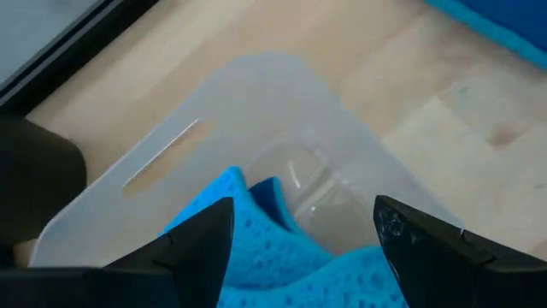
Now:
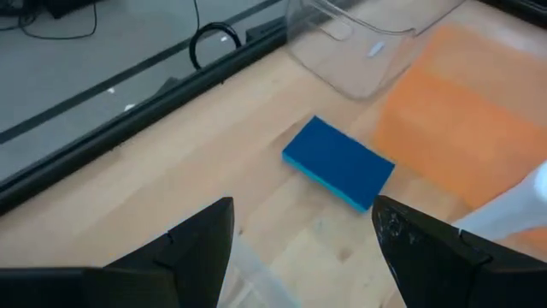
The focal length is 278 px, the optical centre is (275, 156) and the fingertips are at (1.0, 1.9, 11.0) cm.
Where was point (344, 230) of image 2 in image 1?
[507, 100]
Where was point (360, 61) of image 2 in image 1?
out of view
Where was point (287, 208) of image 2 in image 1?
[409, 65]
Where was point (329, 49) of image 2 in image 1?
out of view
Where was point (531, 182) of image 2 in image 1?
out of view
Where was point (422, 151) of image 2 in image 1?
out of view
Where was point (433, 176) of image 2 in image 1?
out of view
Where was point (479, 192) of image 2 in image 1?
out of view
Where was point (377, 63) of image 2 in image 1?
out of view
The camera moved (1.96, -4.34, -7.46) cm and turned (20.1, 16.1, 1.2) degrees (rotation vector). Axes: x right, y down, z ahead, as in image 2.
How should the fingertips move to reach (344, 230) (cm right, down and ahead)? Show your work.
Match in image 1: (507, 100)
Lens distortion: small
Without the rotation = (507, 100) rotated by (-20.1, -16.1, -1.2) degrees = (396, 197)
Parallax in x = 396 - 344 = 52 px
Pixels from centre = 396 - 275 = 121 px
Depth = (focal length * move right - pixels from centre * move ahead) / parallax = (278 * 1.96 - 121 * (-7.46)) / 52 = (544.88 - (-902.66)) / 52 = 1447.54 / 52 = 27.8 cm
Right of the camera = (x - centre x) * depth / focal length = (344 - 275) * 27.8 / 278 = 6.9 cm
Down from the camera = (y - centre y) * depth / focal length = (230 - 156) * 27.8 / 278 = 7.4 cm
From the fingertips = (right, down, depth) - fingertips = (6.9, 7.4, 27.8) - (1.0, 1.9, 11.0) = (5.9, 5.5, 16.8) cm
Between the fingers? no
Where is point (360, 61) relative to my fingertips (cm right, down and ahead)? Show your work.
Match in image 1: out of view, so can't triangulate
Depth by eye ≈ 30.5 cm
Right of the camera ≈ 9.3 cm
Down from the camera ≈ -10.6 cm
From the fingertips = (right, down, depth) - fingertips = (9.3, -10.6, 30.5) - (1.0, 1.9, 11.0) = (8.3, -12.5, 19.5) cm
Between the fingers? no
